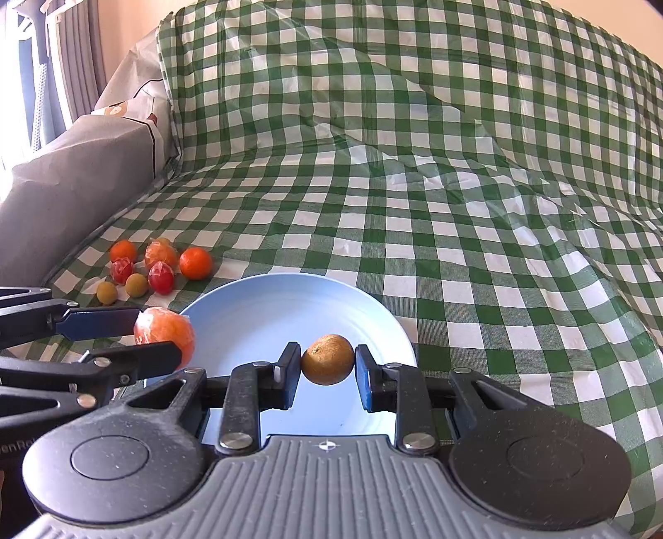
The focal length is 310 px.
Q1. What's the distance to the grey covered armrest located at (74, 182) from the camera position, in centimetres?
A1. It's roughly 32.3 cm from the lens.

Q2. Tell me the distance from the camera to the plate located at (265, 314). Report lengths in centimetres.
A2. The depth is 27.3 cm.

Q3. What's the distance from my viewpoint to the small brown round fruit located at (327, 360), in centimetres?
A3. I'd estimate 12.3 cm.

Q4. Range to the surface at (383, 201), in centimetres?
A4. It's 43.6 cm away.

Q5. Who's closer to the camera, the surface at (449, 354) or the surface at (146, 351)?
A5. Looks like the surface at (146, 351).

